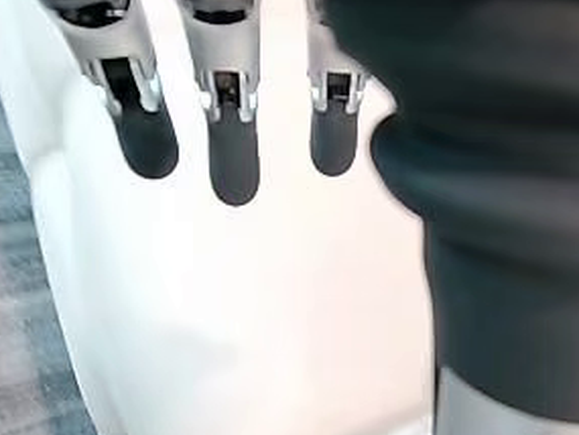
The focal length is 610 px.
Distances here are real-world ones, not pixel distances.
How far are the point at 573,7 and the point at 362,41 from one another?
0.019 meters

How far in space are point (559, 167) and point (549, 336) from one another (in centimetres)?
1.6

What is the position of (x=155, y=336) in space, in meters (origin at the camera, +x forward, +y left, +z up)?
(0.278, 0.061, -0.054)

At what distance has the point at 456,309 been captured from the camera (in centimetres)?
6.2

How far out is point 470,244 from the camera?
2.26 inches

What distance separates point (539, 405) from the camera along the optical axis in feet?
0.189

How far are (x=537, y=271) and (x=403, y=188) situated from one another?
1.5 cm

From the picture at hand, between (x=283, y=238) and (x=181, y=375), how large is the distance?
0.078m

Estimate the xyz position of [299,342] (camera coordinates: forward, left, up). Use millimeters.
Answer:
(238, -4, -49)

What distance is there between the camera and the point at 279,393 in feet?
0.777

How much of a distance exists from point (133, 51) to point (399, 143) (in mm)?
97

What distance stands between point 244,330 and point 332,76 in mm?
128

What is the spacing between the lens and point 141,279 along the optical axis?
0.928 feet

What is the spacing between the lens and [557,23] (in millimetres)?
49

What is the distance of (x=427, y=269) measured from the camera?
2.58 inches

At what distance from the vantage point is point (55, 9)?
0.121 m

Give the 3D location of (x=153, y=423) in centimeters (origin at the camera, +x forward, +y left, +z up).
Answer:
(28.2, 6.4, -9.6)

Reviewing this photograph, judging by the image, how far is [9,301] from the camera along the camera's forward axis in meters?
0.591
